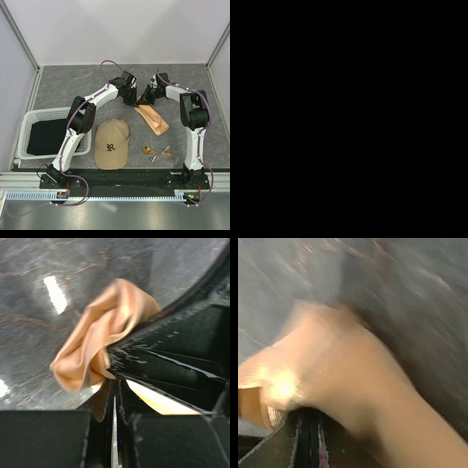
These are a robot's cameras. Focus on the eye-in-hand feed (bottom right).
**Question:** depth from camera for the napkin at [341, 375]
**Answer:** It's roughly 4.6 inches from the lens.

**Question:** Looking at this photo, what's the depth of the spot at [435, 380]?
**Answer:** Somewhere near 4.5 inches.

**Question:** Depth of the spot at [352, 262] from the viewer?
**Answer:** That's 4.4 inches.

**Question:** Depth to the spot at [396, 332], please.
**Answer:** Approximately 4.5 inches.

